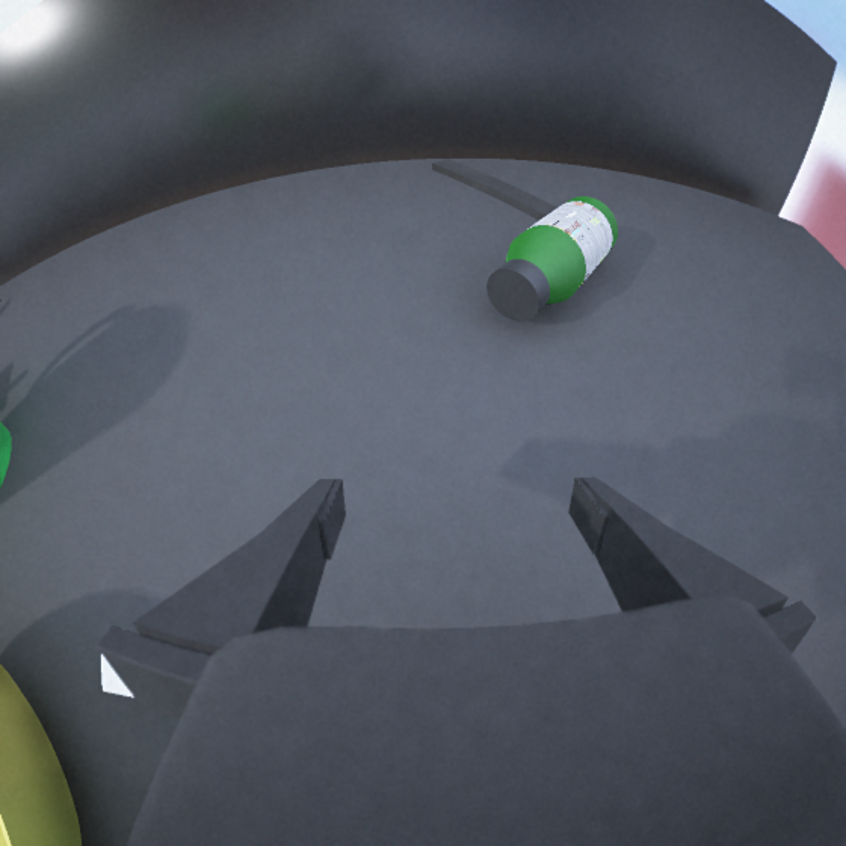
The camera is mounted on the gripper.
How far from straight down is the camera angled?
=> 33°
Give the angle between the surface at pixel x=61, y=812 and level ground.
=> 63°
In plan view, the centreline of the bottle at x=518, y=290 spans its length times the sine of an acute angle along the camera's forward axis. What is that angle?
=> 51°
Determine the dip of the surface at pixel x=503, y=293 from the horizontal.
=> 90°
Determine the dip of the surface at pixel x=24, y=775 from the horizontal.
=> 81°
